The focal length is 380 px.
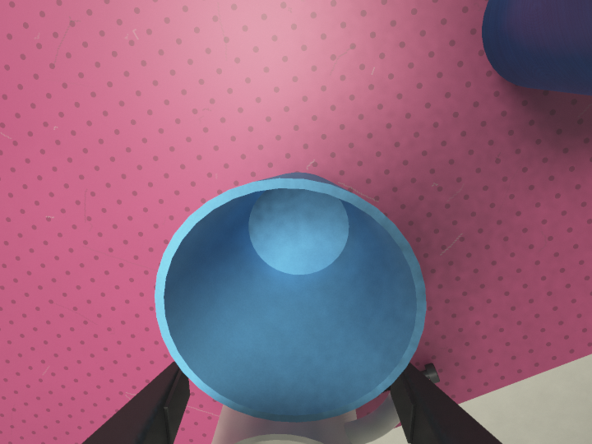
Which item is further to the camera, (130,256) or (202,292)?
(130,256)

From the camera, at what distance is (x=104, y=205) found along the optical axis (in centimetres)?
21.7

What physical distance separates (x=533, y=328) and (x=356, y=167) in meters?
0.145

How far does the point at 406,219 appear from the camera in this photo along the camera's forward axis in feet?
0.696

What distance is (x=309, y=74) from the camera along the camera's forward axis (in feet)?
0.633

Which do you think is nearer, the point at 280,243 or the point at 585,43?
the point at 585,43

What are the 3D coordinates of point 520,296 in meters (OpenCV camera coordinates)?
(0.131, 0.043, 0.222)

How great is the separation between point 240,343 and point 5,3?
0.664 feet

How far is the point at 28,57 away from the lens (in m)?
0.196

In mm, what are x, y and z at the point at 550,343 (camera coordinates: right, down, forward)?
(154, 73, 230)

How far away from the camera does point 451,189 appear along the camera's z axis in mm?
206

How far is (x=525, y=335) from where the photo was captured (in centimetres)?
22.9

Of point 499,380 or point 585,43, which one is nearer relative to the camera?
point 585,43

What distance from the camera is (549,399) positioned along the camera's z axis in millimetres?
1264

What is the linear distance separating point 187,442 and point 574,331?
25.8 centimetres

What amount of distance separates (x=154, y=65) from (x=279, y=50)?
0.210 ft

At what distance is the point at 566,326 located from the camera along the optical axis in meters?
0.226

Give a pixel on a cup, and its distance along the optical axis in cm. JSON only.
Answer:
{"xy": [290, 299], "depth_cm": 19.8}
